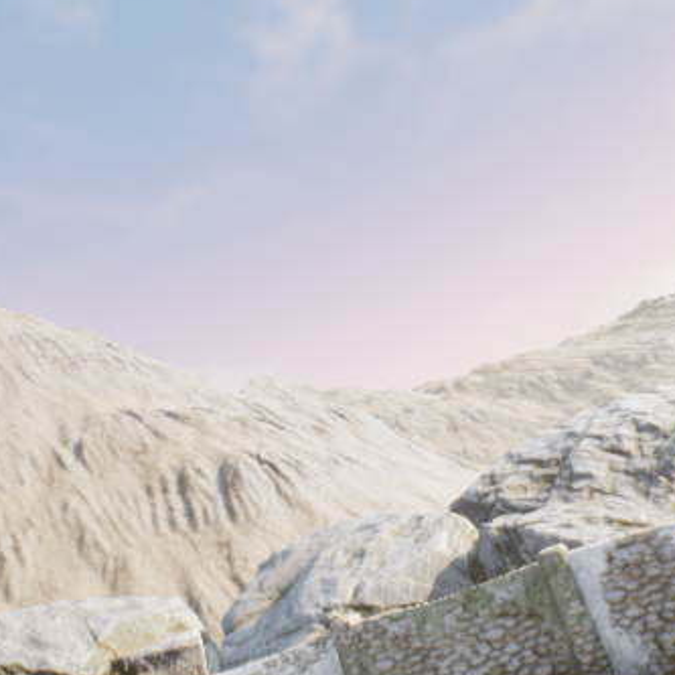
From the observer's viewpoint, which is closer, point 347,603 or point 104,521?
point 347,603

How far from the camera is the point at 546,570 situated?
53.8ft

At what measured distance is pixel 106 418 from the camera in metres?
63.0

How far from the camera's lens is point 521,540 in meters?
19.8

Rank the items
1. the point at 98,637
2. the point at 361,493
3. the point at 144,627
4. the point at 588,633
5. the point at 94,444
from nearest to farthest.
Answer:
the point at 588,633 < the point at 98,637 < the point at 144,627 < the point at 361,493 < the point at 94,444

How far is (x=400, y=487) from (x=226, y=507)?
57.2 ft

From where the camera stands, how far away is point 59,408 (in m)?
67.3

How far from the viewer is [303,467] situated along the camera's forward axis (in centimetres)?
5585

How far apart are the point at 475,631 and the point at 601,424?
13685 millimetres

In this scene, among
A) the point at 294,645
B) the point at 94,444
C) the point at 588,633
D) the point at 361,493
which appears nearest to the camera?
the point at 588,633

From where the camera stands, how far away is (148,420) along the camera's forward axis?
63.8 meters

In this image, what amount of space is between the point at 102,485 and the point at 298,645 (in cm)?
3791

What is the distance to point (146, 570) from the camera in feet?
142

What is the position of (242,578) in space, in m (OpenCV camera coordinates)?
(-5.58, 14.47, 41.40)

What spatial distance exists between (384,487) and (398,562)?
3798 centimetres

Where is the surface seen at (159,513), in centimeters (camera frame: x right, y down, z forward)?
(-1252, 1242, 4875)

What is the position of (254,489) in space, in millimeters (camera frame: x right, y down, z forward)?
(-5978, 11170, 50204)

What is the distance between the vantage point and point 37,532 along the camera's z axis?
47.6 m

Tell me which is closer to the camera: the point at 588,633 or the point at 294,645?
the point at 588,633

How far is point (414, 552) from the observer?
71.4ft

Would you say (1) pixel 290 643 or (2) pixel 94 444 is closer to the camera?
(1) pixel 290 643

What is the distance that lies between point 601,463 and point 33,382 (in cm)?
6346

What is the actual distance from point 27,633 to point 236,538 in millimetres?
23129
